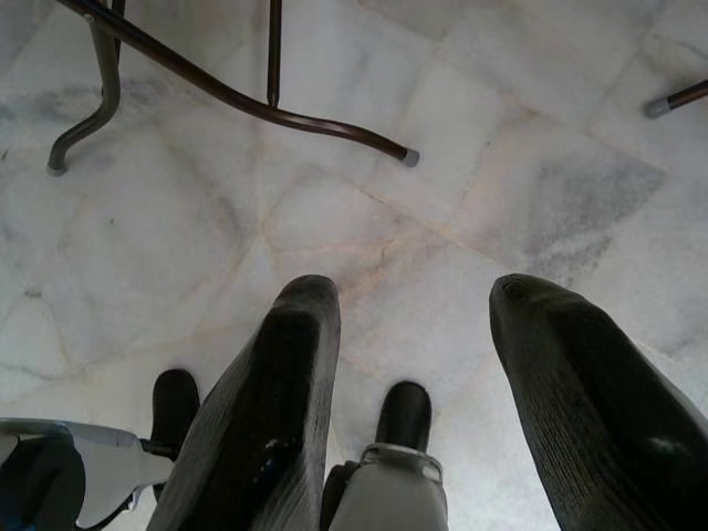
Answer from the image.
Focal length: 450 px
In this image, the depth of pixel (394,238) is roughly 70.5 cm.
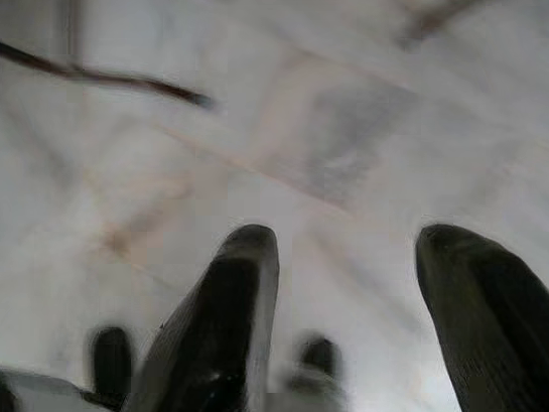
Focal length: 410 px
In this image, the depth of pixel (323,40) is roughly 80.4 cm.
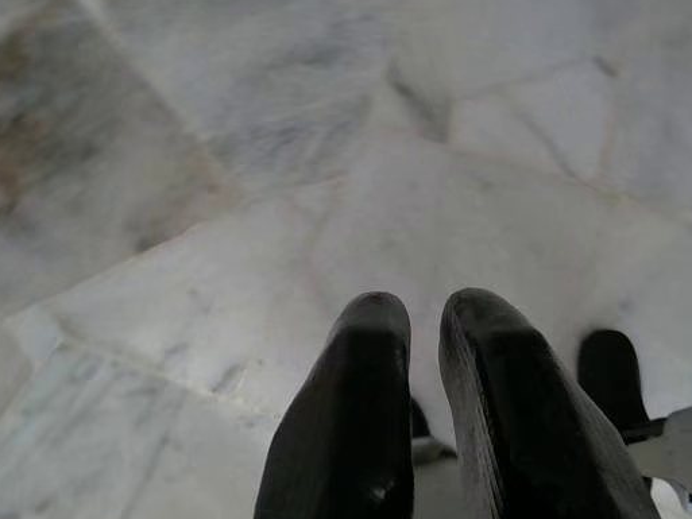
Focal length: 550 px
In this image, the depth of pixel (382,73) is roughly 71.4 cm.
